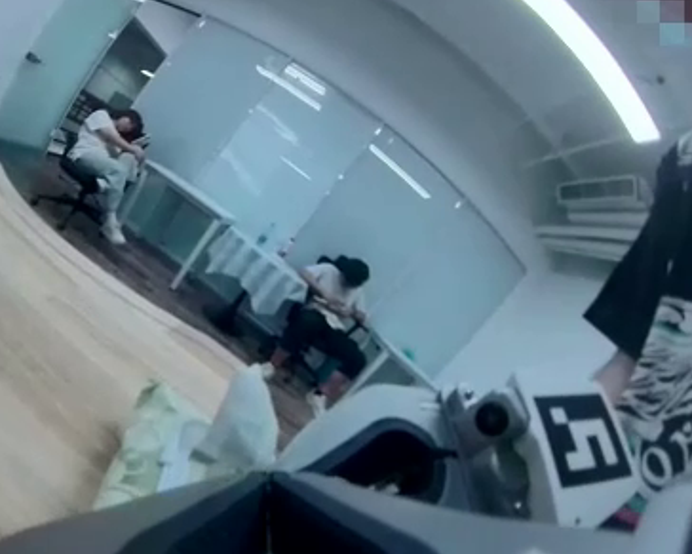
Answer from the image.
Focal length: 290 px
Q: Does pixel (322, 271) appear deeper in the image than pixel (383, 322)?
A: no
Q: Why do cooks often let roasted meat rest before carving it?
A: Resting helps the meat hold on to its juices, so it stays moist when it is cut.
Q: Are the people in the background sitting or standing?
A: The two people in the background are sitting on chairs.
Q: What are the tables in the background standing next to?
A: A wall of frosted glass panels
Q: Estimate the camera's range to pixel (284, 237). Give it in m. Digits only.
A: 2.83
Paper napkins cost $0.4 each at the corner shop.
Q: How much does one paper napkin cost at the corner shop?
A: One paper napkin costs $0.4.
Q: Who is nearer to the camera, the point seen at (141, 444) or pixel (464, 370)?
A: point seen at (141, 444)
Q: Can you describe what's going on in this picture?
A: This is a tilted, wide-angle view of an office-like room with frosted glass panels and a bright ceiling light. Two people sit with their heads bent down near white tables, and part of another person in dark and patterned clothing shows at the right. In the foreground there is grey equipment with a black-and-white square marker, beside a pale wooden surface and some light green and white crumpled items.
